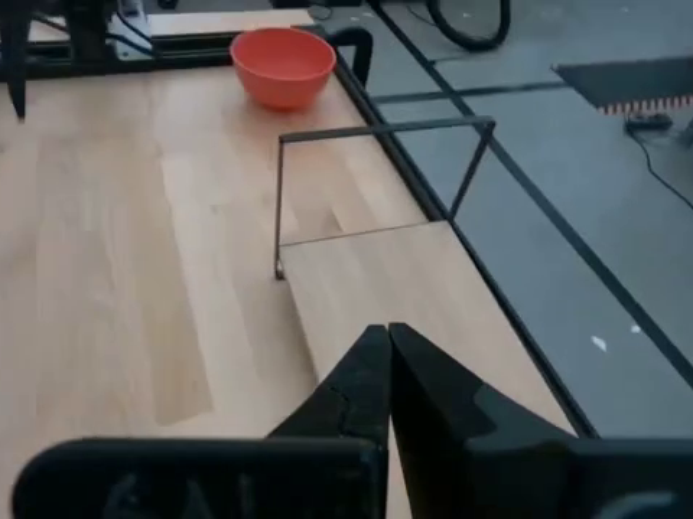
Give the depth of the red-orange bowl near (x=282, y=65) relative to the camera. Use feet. 2.3 ft
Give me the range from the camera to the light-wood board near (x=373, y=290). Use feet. 1.5 ft
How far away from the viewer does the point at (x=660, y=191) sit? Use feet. 6.9 ft
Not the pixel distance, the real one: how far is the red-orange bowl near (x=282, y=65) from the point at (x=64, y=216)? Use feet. 1.3 ft
